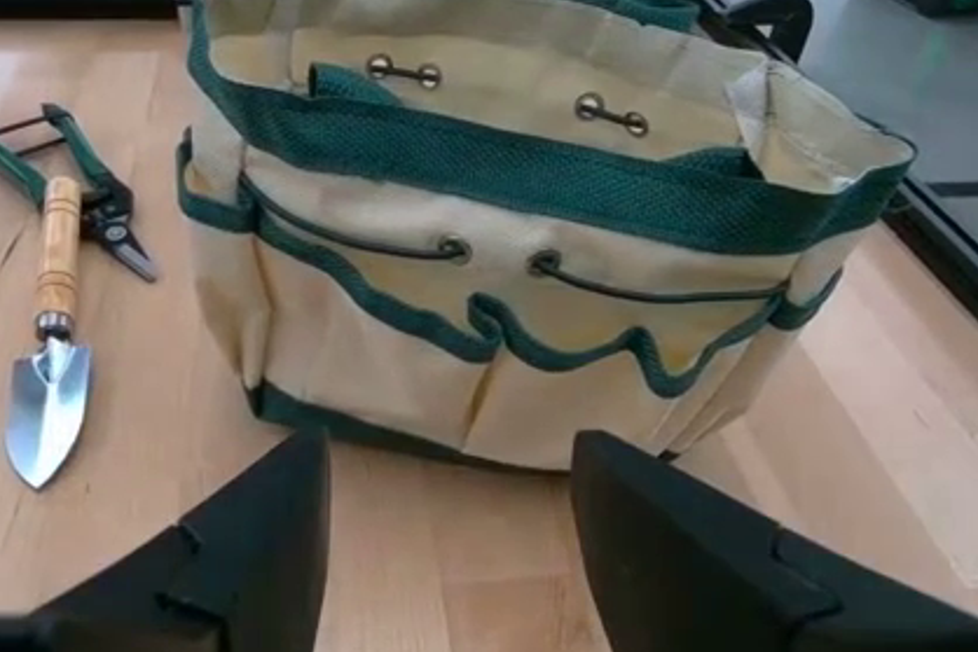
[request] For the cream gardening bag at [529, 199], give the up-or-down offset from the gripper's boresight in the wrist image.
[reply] 2.1 centimeters up
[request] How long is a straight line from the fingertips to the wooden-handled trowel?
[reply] 25.3 centimeters
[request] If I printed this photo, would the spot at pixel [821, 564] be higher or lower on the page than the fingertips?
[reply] lower
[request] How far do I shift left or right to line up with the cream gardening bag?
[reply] 2.5 centimeters right
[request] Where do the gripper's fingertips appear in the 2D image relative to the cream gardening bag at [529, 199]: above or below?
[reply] below
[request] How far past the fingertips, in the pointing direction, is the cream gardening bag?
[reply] 9.7 centimeters
